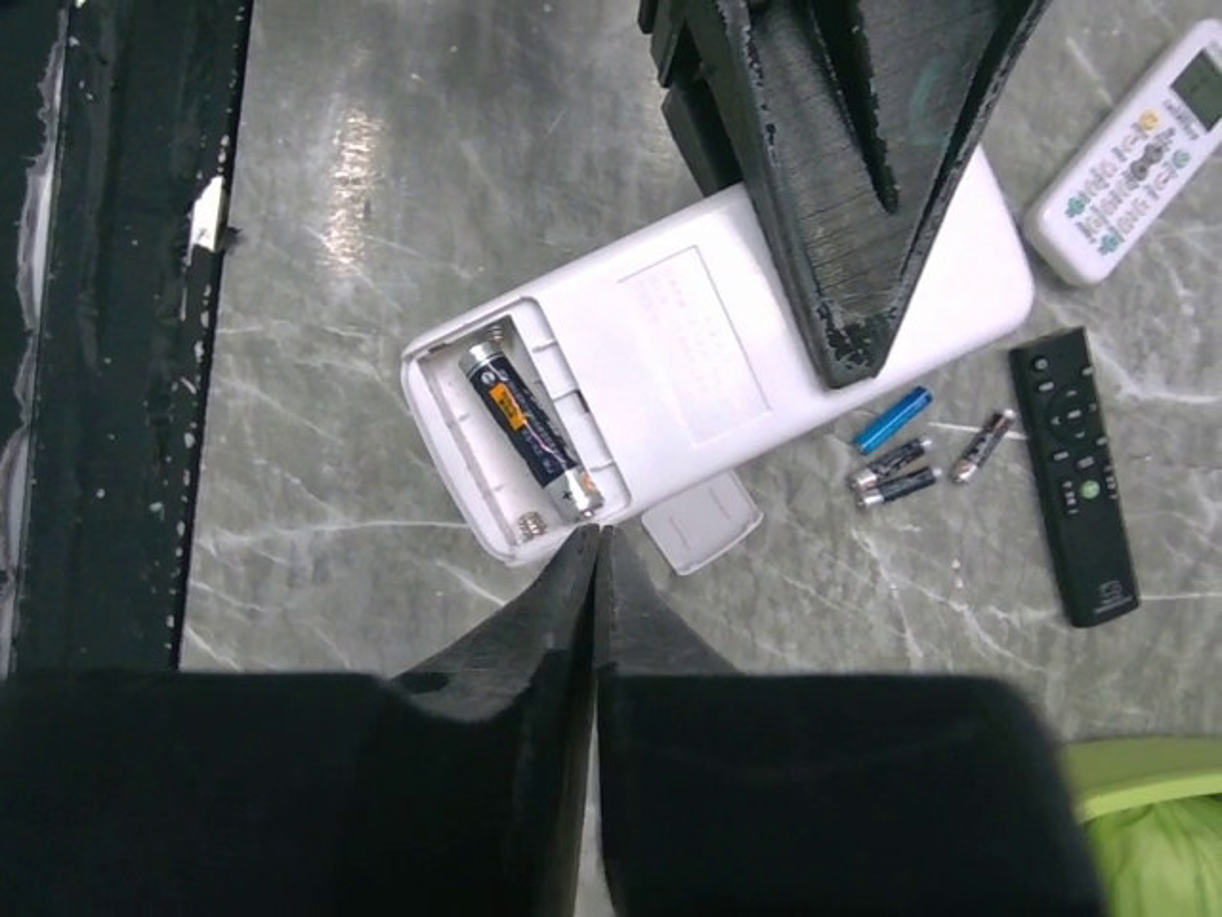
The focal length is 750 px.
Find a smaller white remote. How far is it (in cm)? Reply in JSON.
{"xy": [1165, 132], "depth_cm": 35.0}
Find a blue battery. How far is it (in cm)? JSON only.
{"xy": [919, 400], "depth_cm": 36.0}
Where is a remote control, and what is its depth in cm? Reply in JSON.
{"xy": [1054, 371], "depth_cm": 36.6}
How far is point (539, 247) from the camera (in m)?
0.332
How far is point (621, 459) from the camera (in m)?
0.157
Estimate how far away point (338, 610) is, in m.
0.336
